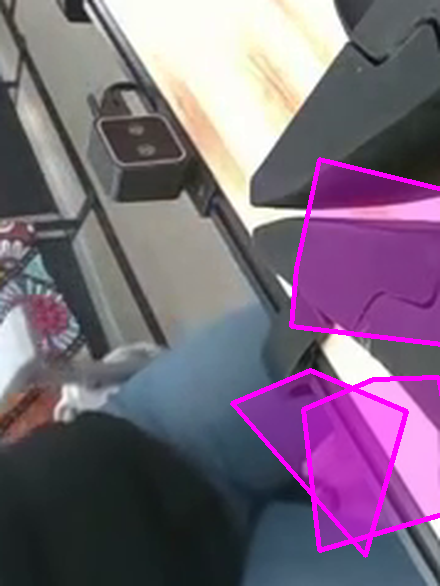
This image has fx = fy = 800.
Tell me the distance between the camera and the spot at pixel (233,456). 63 cm or so.
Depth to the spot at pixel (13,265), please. About 253 cm.
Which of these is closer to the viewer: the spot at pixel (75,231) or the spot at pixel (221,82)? The spot at pixel (221,82) is closer.
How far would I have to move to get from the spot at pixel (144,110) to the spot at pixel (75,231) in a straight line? I'd say 232 cm.
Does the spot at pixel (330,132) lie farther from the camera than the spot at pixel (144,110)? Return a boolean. false
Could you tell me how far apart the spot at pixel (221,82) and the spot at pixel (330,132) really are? Just about 36 cm.
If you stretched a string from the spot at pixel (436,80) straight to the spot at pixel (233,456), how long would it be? 59 cm or so.
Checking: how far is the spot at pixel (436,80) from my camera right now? Its depth is about 6 cm.
